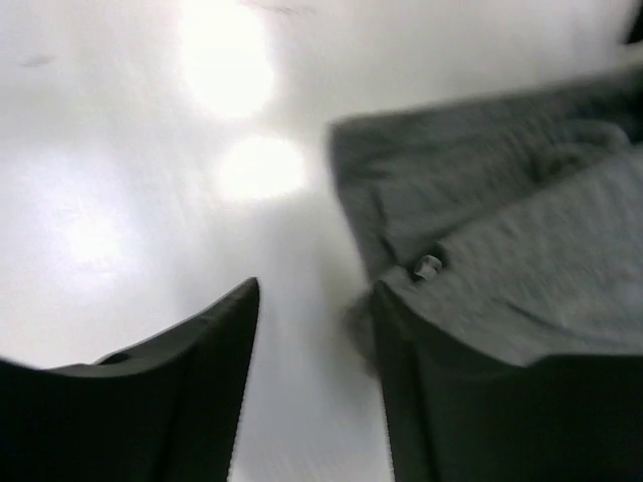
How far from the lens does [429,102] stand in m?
0.219

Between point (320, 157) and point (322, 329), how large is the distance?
3.74 inches

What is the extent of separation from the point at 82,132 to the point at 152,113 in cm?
3.5

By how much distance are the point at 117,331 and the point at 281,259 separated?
0.094m

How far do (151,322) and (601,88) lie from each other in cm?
28.5

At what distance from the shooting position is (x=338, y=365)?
0.222 metres

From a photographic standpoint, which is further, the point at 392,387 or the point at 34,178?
the point at 34,178

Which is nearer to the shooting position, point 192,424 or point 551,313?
point 192,424

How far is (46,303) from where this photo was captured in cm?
20.0

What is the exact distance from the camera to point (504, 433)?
4.4cm

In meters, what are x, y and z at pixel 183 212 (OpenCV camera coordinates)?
(-0.077, -0.013, 0.206)

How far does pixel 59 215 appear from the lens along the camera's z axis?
7.80 inches

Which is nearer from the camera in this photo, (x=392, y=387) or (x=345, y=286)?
(x=392, y=387)

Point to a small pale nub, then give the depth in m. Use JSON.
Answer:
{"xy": [427, 266], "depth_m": 0.204}

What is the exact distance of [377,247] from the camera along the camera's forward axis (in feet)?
0.709

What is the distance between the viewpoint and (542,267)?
0.210 metres

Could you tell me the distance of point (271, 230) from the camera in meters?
0.212

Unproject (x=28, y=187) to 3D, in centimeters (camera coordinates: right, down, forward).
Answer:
(-15.1, -2.6, 19.5)
